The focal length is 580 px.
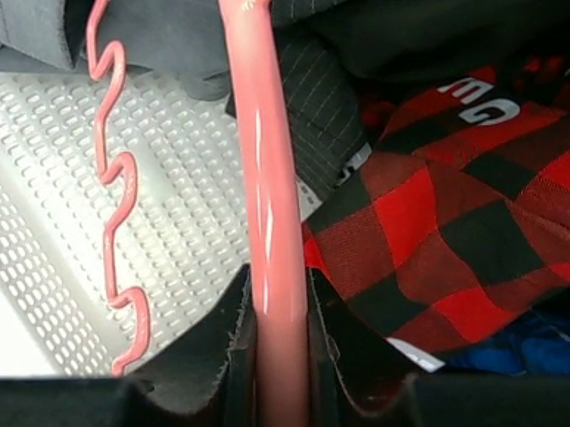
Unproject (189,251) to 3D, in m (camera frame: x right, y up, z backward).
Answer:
(-0.079, -0.031, -0.479)

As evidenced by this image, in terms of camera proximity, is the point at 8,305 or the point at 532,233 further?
the point at 8,305

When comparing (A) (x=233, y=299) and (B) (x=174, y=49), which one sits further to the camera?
(B) (x=174, y=49)

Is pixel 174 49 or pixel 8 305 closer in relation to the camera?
pixel 174 49

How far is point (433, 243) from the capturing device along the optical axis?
0.273m

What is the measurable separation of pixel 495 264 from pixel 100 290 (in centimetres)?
31.5

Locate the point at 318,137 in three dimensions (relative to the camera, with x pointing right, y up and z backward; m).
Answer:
(0.025, 0.055, -0.420)

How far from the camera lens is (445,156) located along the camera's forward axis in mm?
288

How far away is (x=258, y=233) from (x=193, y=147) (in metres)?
0.381

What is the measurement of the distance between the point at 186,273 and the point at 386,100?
0.213m

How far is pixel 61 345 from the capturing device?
1.241 ft

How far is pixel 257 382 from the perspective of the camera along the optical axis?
10.4 cm

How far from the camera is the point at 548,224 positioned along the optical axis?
234mm

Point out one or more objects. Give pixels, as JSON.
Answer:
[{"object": "pink hanger", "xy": [261, 137]}]

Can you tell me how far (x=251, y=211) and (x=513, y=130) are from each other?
0.682 ft

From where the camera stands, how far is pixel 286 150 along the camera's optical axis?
0.117 m

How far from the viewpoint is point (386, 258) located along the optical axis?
0.974 ft

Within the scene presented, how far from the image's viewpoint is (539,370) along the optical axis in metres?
0.315
